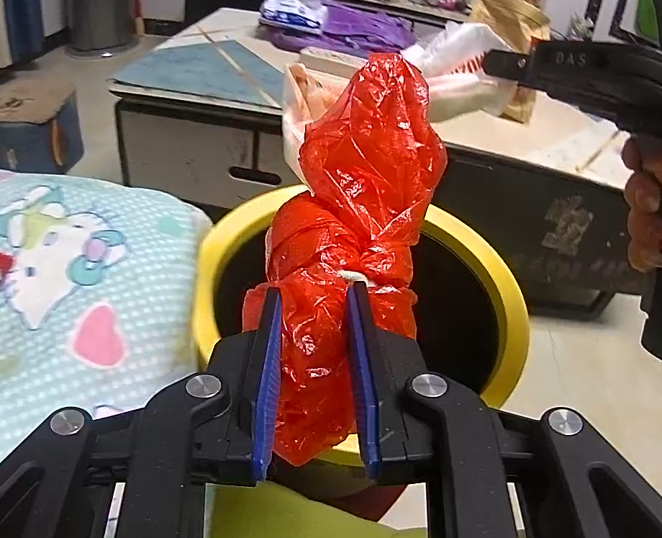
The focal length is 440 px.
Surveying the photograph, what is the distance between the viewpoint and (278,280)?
0.13 m

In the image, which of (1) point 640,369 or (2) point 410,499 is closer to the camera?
(2) point 410,499

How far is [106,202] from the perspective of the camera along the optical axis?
0.920 ft

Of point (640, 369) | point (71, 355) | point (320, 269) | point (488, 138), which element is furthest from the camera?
point (640, 369)

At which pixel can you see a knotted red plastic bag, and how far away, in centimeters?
(358,235), 13.9 centimeters

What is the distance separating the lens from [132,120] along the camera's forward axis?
77.7 cm

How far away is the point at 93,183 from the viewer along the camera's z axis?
0.30 metres

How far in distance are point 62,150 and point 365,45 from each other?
0.91m

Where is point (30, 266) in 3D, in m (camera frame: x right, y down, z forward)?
(-0.182, 0.005, 0.226)

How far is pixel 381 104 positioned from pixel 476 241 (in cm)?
28.0

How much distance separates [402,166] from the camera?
14.6cm

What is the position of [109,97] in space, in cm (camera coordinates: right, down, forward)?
(-91.0, -67.7, 155.6)

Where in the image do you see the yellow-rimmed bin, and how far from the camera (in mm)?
(508, 293), 358 mm

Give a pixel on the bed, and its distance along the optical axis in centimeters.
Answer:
[81, 258], 23.3 centimeters

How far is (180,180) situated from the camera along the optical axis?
0.88 meters

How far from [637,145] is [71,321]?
30.5cm

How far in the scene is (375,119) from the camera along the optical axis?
147mm

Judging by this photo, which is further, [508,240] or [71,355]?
[508,240]

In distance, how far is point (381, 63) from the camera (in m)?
0.15

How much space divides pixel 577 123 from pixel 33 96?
1.51 m
